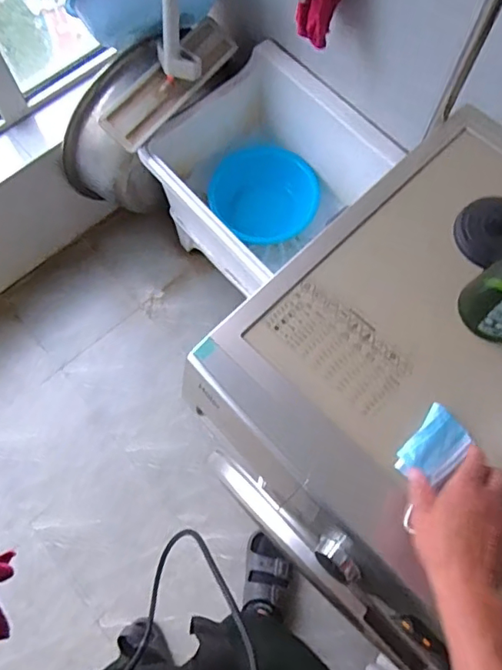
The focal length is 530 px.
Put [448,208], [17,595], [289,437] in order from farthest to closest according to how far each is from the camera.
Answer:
[17,595] → [448,208] → [289,437]

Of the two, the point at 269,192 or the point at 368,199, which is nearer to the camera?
the point at 368,199

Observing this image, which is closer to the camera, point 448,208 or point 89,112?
point 448,208

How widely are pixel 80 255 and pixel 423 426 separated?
4.224 feet

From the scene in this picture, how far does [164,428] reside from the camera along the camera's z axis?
1398mm

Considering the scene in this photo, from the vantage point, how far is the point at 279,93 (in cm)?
129.0

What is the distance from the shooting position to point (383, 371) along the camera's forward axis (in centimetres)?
65.2

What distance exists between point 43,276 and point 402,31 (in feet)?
3.820

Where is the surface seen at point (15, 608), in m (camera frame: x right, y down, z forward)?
(-0.578, 0.671, 1.296)

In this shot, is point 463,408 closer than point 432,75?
Yes

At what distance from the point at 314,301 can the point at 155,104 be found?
757mm

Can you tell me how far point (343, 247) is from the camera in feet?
2.347

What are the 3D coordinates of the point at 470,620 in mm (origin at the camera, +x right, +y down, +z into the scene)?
(176, 229, 433)

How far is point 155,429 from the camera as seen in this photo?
1.405 m

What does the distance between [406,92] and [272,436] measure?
0.814 m

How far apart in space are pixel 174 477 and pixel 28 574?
42.8cm

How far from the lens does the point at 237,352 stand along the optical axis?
66.0 centimetres

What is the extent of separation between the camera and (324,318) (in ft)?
2.219

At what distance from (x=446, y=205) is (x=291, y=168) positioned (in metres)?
0.719

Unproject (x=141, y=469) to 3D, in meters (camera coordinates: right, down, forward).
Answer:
(-0.288, 0.354, 1.390)

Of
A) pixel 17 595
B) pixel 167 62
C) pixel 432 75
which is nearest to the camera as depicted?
pixel 432 75

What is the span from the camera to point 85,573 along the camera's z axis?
1333 mm

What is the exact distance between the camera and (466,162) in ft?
2.458
